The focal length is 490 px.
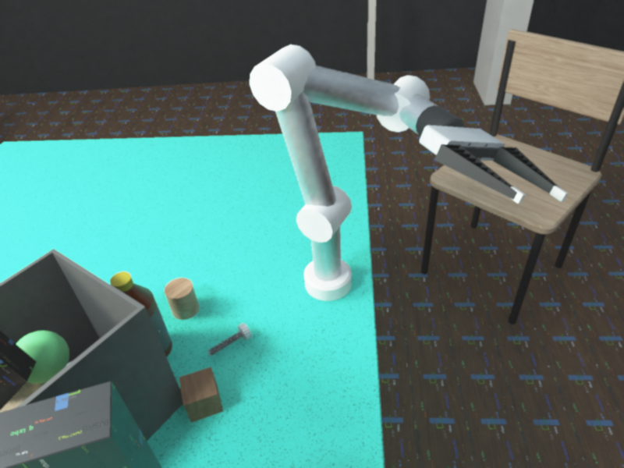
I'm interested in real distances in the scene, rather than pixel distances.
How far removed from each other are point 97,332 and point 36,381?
191 mm

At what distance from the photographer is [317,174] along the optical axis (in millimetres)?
735

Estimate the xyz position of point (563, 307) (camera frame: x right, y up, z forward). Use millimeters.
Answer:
(931, -273, 1810)

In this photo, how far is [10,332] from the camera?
0.681 metres

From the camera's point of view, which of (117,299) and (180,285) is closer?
(117,299)

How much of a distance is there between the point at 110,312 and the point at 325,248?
0.344 meters

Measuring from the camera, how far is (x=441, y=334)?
175.2cm

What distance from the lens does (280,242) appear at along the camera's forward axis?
39.78 inches

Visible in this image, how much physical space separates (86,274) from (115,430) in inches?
12.15

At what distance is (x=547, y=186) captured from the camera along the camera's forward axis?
2.073ft

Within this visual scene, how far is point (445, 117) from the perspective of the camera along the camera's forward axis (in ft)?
2.311

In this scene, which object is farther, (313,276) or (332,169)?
(332,169)

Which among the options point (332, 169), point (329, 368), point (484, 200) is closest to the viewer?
point (329, 368)

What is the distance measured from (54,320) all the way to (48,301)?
0.037 m

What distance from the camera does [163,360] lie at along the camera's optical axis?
669mm

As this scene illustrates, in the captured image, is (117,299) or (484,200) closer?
(117,299)

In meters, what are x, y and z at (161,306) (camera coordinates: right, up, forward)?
(-0.275, -0.132, 0.896)

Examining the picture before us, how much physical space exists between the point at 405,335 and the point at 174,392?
3.873 feet

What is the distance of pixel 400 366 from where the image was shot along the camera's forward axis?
1662 millimetres

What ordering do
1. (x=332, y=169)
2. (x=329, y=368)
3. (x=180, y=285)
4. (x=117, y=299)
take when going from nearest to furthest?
1. (x=117, y=299)
2. (x=329, y=368)
3. (x=180, y=285)
4. (x=332, y=169)

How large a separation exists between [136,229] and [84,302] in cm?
34.7

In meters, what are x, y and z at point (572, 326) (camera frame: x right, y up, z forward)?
(0.931, -0.330, 1.744)

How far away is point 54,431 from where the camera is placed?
39.0cm
